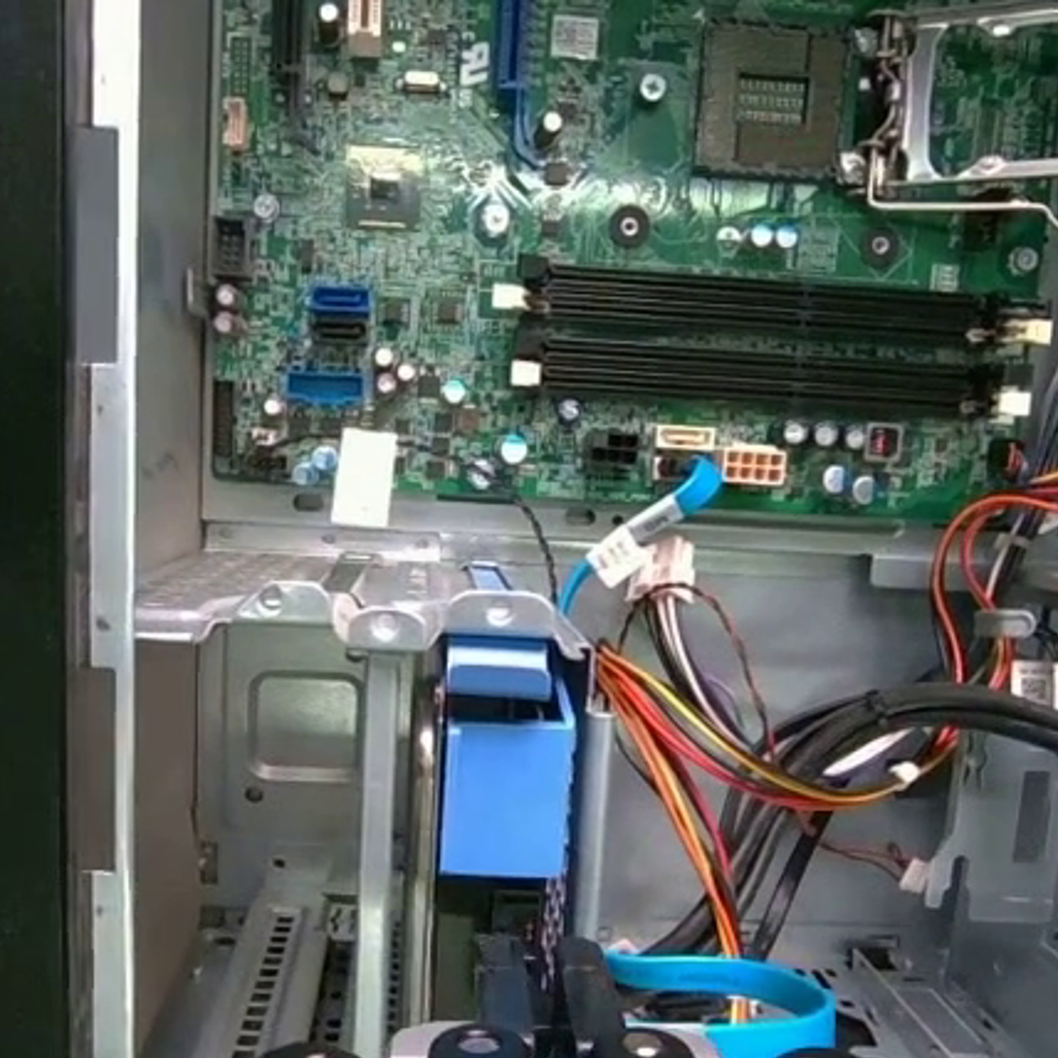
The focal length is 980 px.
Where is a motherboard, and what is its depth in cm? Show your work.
Pixel: (562, 245)
Edge pixels: (213, 232), (1038, 266)
Apparent size = sqrt((1038 - 213)^2 + (266 - 232)^2) = 826 px
Real size ≈ 24.1 cm
Distance = focal length * real size / apparent size = 980 * 24.1 / 826 = 28.6 cm
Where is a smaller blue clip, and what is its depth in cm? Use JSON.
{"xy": [666, 977], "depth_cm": 20.9}
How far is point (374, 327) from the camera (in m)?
0.285
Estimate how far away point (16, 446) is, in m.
0.135
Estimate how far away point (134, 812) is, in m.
0.151
